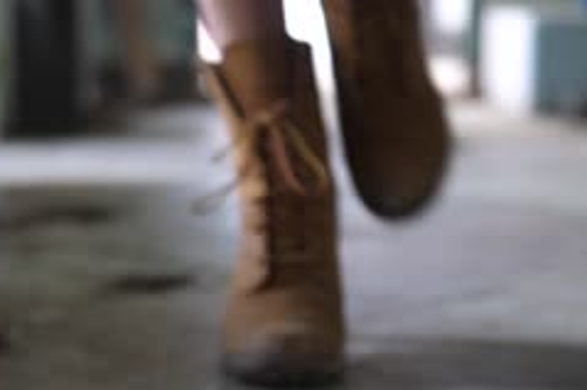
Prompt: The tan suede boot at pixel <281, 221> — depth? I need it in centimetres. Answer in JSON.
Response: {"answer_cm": 143.4}

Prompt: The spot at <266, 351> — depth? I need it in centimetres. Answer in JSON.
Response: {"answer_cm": 138.4}

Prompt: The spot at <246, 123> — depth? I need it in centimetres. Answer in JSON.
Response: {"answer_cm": 142.8}

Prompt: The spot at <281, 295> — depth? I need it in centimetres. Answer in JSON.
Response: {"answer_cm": 142.5}

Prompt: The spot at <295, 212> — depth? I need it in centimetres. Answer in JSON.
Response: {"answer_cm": 143.3}

